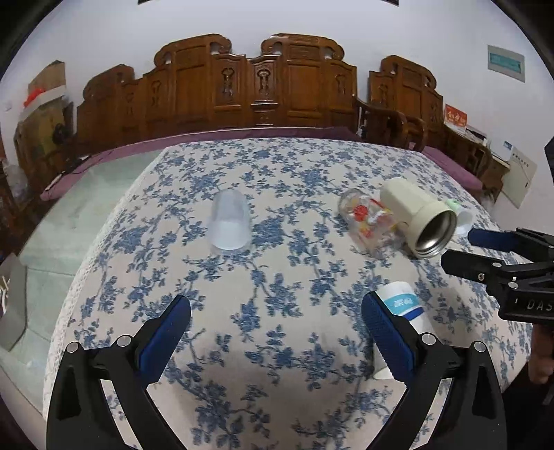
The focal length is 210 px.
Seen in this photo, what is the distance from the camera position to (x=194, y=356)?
17.7 centimetres

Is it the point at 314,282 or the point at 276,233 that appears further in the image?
the point at 276,233

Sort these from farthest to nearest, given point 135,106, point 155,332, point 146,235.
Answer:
point 135,106
point 146,235
point 155,332

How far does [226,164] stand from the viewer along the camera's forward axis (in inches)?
19.37

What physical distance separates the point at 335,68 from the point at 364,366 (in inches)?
58.09

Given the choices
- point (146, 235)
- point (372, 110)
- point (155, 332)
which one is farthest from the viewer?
point (372, 110)

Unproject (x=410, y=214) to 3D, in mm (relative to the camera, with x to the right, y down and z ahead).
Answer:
(193, -30, 262)

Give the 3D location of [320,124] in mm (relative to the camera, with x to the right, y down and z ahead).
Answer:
(275, -691, 1189)

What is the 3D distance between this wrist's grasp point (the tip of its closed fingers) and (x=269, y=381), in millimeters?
106

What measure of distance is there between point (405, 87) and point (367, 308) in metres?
1.68

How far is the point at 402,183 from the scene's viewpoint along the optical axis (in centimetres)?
30.9

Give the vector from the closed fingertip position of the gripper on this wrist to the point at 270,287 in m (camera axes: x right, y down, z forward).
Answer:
(-0.006, 0.026, 0.115)

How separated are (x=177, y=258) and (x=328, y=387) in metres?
0.24

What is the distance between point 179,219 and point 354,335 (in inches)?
12.24

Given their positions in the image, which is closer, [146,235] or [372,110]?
[146,235]

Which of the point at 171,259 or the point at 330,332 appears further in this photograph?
the point at 171,259

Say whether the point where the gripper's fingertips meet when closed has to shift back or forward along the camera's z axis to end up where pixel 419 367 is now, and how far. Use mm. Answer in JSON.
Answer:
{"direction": "back", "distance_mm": 79}

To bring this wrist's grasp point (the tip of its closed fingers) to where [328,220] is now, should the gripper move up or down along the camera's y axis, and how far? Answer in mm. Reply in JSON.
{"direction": "up", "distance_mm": 59}

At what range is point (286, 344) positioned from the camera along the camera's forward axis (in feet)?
0.64

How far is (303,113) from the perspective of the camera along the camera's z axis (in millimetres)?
1151

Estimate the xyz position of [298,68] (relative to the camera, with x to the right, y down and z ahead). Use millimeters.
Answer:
(133, -1023, 1005)

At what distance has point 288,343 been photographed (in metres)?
0.20

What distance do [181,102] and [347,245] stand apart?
1333 mm

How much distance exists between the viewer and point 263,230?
1.045ft

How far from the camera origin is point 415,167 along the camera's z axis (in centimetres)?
56.2

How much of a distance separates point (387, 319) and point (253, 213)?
0.29 m

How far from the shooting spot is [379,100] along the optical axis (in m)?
1.11
